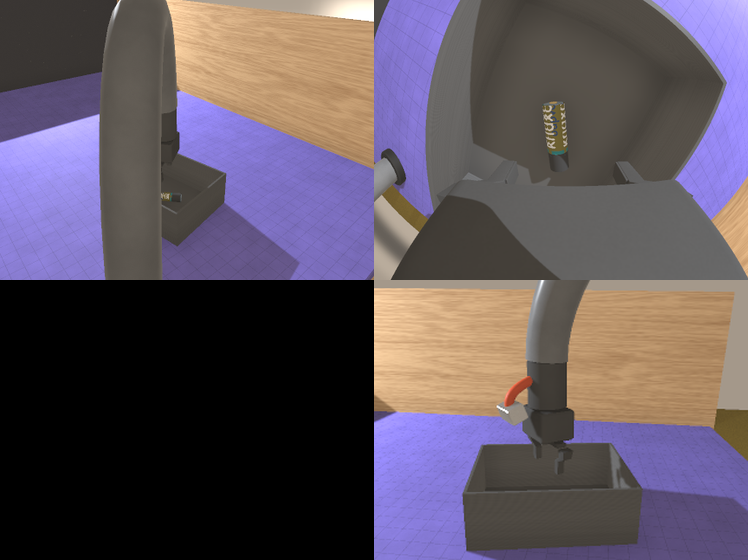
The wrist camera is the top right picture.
Prompt: Give me the range from the camera to the battery at (556,136). Use a full sentence.
Response: The battery at (556,136) is at a depth of 14 centimetres.

Prompt: From this vantage point, how far off is the bin at (579,62)? Use a full sentence.
Response: The estimated depth of the bin at (579,62) from the camera is 14 centimetres.

Prompt: Going by depth from the camera, is the spot at (530,80) the nearer one relative to the spot at (470,155)?
Response: Yes

Prompt: In terms of distance from the camera, does the spot at (689,27) exceed the spot at (720,81)?
Response: Yes

Prompt: Based on this photo, what's the distance between the bin at (579,62) and the battery at (556,136)? Use a full sentence.
Response: Measured point to point, the bin at (579,62) and the battery at (556,136) are 8 centimetres apart.

Prompt: What distance is the spot at (489,86) from the camera at? Use a full sentence.
Response: The spot at (489,86) has a depth from the camera of 15 centimetres.

